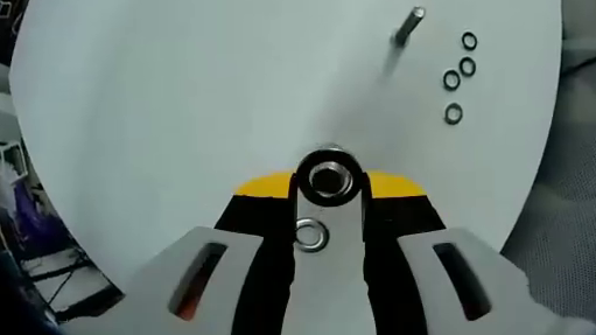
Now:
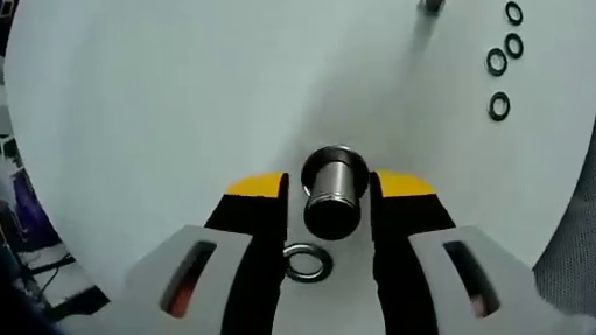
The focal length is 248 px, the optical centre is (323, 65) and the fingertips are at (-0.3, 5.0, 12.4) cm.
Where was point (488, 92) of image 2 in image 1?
[443, 103]
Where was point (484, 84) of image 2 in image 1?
[440, 97]
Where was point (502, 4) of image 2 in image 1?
[459, 34]
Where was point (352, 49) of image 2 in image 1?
[341, 73]
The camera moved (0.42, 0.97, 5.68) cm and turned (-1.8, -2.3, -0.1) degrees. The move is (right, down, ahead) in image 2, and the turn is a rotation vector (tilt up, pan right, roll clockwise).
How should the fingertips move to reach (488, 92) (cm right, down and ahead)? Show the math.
In image 1: (443, 103)
Lens distortion: too large to triangulate
Depth by eye ≈ 13.6 cm
Right of the camera ≈ 10.8 cm
Down from the camera ≈ 1.8 cm
Offset = (right, down, depth) - fingertips = (10.8, 1.8, 13.6) - (-0.3, 5.0, 12.4) = (11.1, -3.2, 1.2) cm
Is that point where the fingertips would close? no
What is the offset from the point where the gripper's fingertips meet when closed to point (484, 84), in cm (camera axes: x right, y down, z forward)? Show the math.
In image 1: (440, 97)
Lens distortion: too large to triangulate
Depth by eye ≈ 13.7 cm
Right of the camera ≈ 10.5 cm
Down from the camera ≈ 1.2 cm
Offset = (right, down, depth) - fingertips = (10.5, 1.2, 13.7) - (-0.3, 5.0, 12.4) = (10.8, -3.8, 1.3) cm
Is that point where the fingertips would close? no
